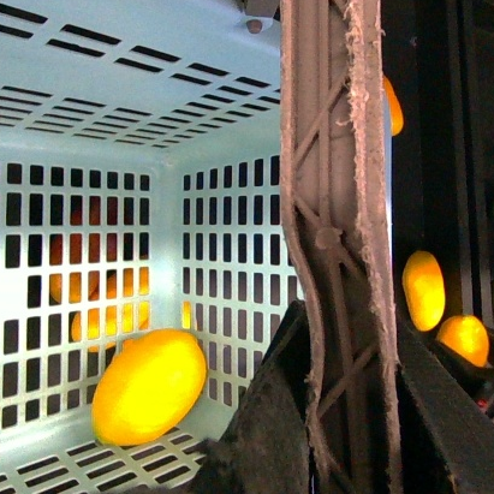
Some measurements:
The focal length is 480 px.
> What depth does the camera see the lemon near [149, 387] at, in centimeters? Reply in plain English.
The lemon near [149, 387] has a depth from the camera of 32.9cm.
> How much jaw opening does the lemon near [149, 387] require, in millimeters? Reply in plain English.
Edge to edge, the lemon near [149, 387] spans 67mm.
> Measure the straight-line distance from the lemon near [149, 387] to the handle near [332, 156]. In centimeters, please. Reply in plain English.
The lemon near [149, 387] and the handle near [332, 156] sit about 30.1cm from each other.
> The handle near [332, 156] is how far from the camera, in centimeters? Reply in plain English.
The range from the camera to the handle near [332, 156] is 7.7cm.
